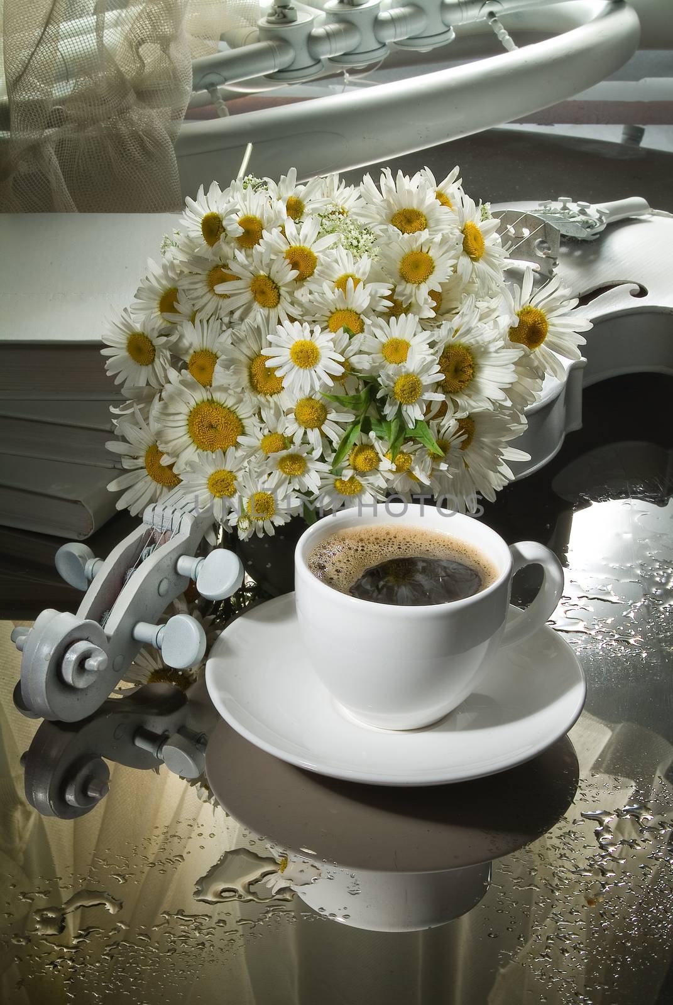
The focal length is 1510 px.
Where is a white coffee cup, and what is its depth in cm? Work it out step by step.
Pixel: (415, 638)
Edge pixels: (309, 658), (562, 574)
Apparent span = √((562 - 309)² + (658 - 574)²) = 267 px
Real span ≈ 10.4 cm
Depth = focal length × real span / apparent span = 1510 × 10.4 / 267 = 58.8 cm
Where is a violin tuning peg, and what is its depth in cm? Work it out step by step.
Pixel: (175, 641)
Edge pixels: (134, 628), (204, 649)
Apparent span = √((204 - 134)² + (649 - 628)²) = 73 px
Real span ≈ 3.1 cm
Depth = focal length × real span / apparent span = 1510 × 3.1 / 73 = 64.1 cm
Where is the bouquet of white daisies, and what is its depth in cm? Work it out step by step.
Pixel: (332, 353)
Edge pixels: (123, 389), (574, 304)
Apparent span = √((574 - 123)² + (389 - 304)²) = 459 px
Real span ≈ 19.9 cm
Depth = focal length × real span / apparent span = 1510 × 19.9 / 459 = 65.5 cm
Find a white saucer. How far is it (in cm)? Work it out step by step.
Pixel: (383, 756)
Edge pixels: (208, 693), (570, 723)
Apparent span = √((570 - 208)² + (723 - 693)²) = 363 px
Real span ≈ 14.7 cm
Depth = focal length × real span / apparent span = 1510 × 14.7 / 363 = 61.1 cm
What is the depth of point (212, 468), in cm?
65.8
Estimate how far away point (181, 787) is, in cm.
60.6
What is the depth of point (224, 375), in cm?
65.2
